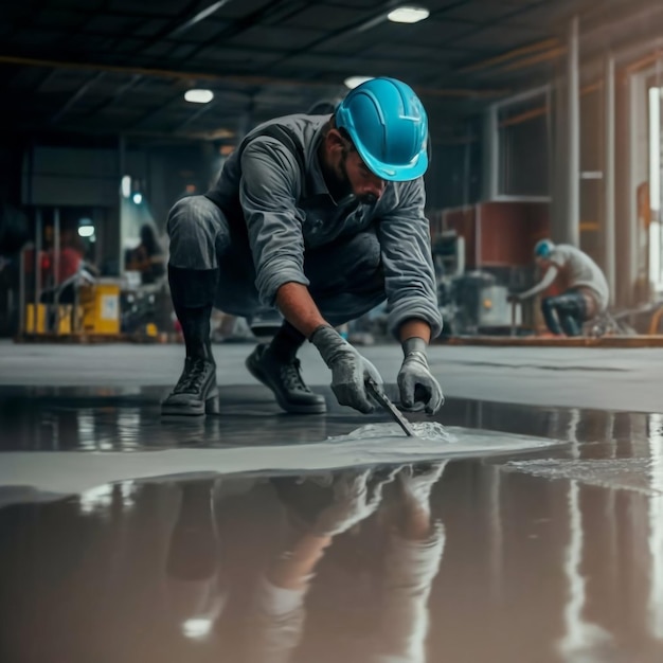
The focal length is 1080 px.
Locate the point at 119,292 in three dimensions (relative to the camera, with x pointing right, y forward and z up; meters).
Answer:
(-2.14, 10.84, 0.39)

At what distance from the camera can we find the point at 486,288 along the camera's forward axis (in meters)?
9.46

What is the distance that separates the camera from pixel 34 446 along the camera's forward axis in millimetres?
1804

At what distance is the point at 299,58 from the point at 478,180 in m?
1.99

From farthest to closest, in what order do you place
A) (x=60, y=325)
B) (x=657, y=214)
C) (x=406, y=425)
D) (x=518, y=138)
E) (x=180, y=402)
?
1. (x=60, y=325)
2. (x=518, y=138)
3. (x=657, y=214)
4. (x=180, y=402)
5. (x=406, y=425)

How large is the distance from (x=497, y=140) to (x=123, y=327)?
408cm

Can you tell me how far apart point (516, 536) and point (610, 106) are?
7.53 m

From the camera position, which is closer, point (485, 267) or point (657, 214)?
point (657, 214)

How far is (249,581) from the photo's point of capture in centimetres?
88

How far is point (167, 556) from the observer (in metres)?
0.98

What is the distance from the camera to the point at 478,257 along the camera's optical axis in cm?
988

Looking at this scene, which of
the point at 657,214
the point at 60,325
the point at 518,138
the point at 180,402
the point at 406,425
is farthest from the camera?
the point at 60,325

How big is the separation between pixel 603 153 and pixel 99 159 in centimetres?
574

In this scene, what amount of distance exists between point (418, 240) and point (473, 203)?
7759 millimetres

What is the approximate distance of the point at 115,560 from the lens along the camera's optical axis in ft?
3.16

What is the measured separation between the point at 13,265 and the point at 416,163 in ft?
34.2

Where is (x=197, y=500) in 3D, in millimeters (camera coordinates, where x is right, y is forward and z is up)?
(-160, 1288, -202)

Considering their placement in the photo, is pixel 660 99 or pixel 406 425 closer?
pixel 406 425

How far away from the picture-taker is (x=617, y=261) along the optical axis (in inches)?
317

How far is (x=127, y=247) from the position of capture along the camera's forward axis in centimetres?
1160

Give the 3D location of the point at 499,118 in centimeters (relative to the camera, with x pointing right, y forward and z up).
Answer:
(151, 973, 193)

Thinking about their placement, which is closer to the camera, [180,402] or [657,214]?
[180,402]

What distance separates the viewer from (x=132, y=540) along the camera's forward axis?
41.2 inches
